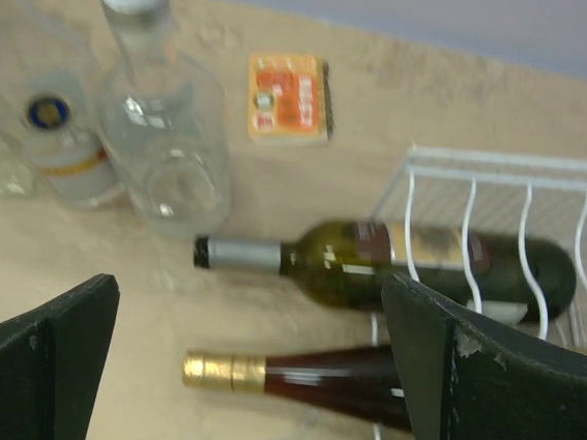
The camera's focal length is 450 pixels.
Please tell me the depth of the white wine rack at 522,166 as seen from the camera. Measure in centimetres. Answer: The camera is 31.0 centimetres from the white wine rack at 522,166.
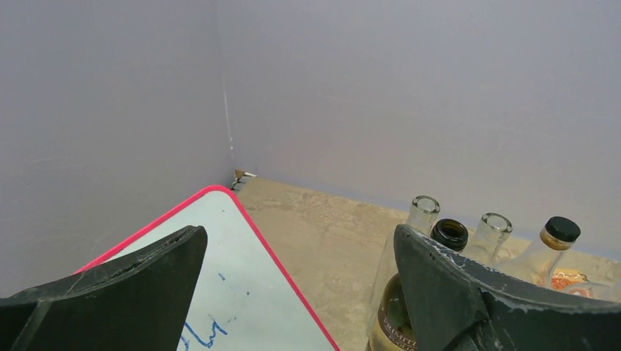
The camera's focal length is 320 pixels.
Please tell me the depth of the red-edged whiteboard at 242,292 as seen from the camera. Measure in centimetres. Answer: The camera is 33.4 centimetres from the red-edged whiteboard at 242,292.
